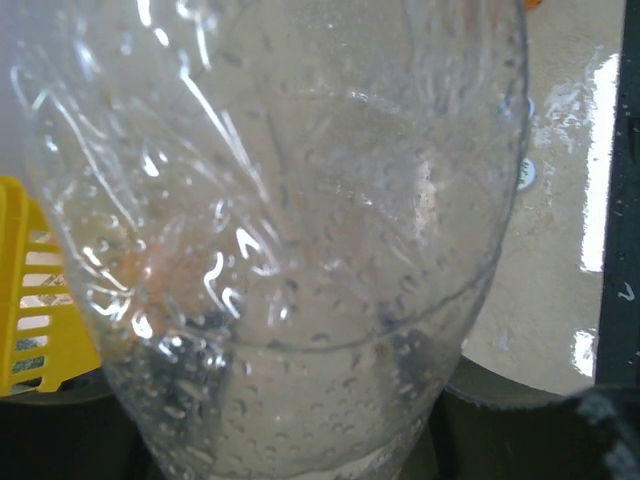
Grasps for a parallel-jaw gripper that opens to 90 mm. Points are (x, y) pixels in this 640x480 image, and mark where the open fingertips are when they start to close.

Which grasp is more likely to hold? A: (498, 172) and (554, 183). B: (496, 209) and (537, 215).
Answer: A

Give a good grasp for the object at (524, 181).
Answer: [[505, 173], [546, 180]]

